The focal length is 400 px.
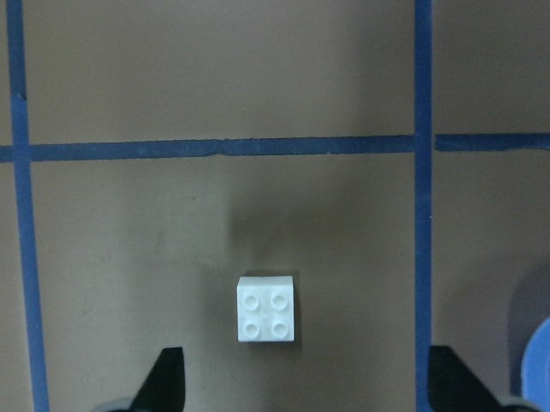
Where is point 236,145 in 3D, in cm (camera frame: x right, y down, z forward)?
(-2.4, -3.6, 23.3)

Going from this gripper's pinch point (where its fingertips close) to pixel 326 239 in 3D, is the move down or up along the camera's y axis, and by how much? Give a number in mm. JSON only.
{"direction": "up", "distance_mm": 38}

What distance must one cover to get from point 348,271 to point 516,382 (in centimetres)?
12.1

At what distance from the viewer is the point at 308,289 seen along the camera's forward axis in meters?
0.241

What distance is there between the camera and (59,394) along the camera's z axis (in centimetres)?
24.9

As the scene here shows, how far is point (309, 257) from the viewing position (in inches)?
9.42

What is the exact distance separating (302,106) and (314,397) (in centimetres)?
17.8

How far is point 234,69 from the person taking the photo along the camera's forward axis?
0.229m

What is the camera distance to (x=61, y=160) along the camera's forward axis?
0.236m

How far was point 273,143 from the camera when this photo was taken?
232 mm

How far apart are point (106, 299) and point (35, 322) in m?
0.047

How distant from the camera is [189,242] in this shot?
0.788 ft

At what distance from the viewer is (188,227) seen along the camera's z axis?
23.9cm

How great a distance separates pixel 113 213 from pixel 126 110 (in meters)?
0.062

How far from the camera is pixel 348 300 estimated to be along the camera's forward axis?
0.241 m

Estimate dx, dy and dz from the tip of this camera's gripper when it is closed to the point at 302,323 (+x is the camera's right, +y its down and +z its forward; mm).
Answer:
(3, 13, 83)

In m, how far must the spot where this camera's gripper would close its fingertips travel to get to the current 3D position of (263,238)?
0.090

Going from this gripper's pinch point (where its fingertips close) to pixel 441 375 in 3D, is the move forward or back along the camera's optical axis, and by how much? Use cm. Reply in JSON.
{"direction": "back", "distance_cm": 2.8}

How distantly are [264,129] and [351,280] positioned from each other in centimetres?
10.4

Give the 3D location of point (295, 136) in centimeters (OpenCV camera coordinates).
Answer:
(1.0, -4.2, 23.2)

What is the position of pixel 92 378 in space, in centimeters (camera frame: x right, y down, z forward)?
(-11.5, 10.7, 24.8)

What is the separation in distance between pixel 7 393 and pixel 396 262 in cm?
25.6
